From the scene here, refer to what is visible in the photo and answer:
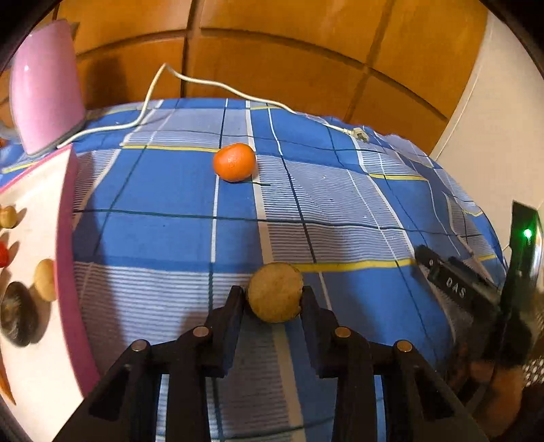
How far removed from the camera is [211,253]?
0.474ft

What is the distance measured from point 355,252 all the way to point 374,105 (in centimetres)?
45.4

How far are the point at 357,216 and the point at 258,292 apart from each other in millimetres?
152

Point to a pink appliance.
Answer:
(44, 85)

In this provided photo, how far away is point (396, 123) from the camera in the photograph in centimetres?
44.5

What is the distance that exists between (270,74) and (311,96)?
10.6cm

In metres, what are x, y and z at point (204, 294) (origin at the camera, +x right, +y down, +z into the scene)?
(-0.042, 0.036, 0.124)

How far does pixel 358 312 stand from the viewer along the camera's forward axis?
0.454 feet

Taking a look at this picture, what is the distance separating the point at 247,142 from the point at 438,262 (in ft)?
0.846

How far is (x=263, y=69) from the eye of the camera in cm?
32.6

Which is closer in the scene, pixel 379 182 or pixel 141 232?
pixel 141 232

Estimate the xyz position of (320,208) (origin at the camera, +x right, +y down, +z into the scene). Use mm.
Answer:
(50, -28, 203)

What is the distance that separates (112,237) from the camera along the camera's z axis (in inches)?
5.06

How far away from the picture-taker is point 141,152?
198 millimetres

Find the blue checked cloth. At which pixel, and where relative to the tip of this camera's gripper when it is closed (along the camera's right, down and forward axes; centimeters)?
[163,190], offset (-9.8, -7.7, 4.1)

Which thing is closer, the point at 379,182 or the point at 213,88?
the point at 379,182

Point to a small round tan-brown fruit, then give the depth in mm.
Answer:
(275,292), 107 mm

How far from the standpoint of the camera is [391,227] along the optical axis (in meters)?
0.214

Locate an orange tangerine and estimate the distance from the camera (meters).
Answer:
(234, 162), 0.176 meters

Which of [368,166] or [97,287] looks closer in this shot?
[97,287]

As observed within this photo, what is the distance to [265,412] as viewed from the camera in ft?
0.274
